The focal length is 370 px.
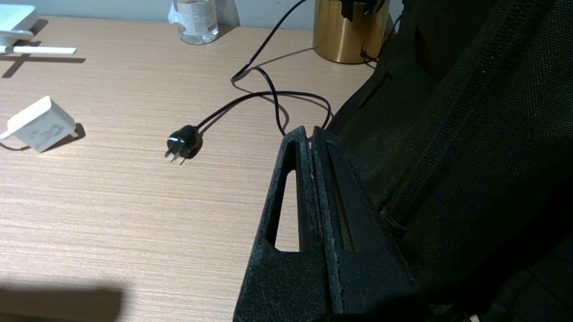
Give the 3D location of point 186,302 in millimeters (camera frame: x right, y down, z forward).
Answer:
(-87, 122, 317)

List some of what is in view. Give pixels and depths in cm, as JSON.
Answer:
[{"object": "adapter", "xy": [40, 124], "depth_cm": 41.3}]

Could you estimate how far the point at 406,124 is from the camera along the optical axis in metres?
0.248

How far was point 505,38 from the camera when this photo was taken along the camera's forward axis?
0.421ft

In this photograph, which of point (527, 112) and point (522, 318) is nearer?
point (527, 112)

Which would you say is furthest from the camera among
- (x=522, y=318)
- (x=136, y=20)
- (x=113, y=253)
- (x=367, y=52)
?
(x=136, y=20)

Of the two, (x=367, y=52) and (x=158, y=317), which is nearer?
(x=158, y=317)

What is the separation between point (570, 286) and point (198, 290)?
271mm

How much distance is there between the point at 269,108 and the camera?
50.5 cm

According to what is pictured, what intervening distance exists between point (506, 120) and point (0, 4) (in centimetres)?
80.3

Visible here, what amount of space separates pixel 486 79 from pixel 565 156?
0.134ft

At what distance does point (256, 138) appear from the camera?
0.460 metres

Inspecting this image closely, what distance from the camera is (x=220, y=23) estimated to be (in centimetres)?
66.6

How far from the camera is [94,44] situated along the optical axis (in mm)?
605

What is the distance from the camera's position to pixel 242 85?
540 mm

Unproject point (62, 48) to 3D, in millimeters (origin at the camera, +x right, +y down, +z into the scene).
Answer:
(-344, -173, 550)

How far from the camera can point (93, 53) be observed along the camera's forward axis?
588 mm

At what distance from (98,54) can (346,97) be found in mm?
404
